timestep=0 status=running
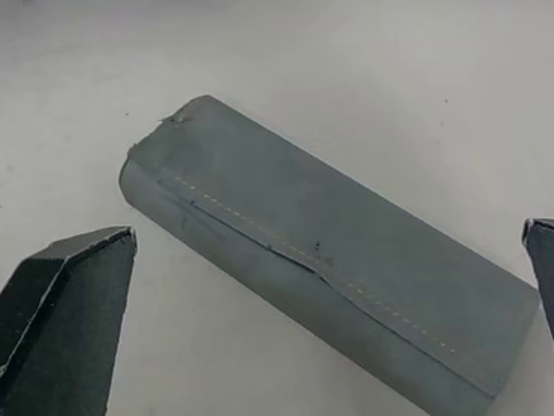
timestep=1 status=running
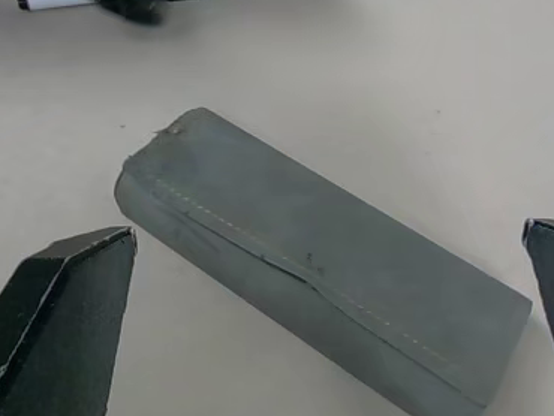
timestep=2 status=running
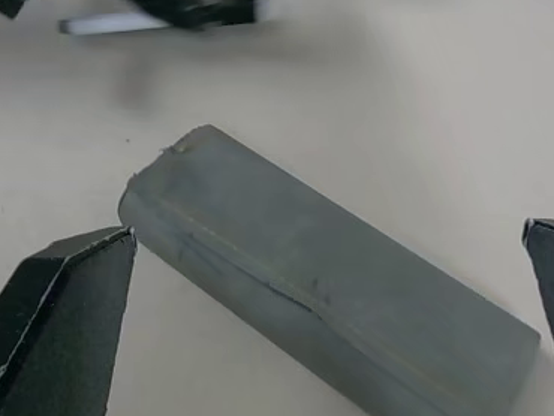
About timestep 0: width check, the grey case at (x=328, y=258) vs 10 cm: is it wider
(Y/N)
N
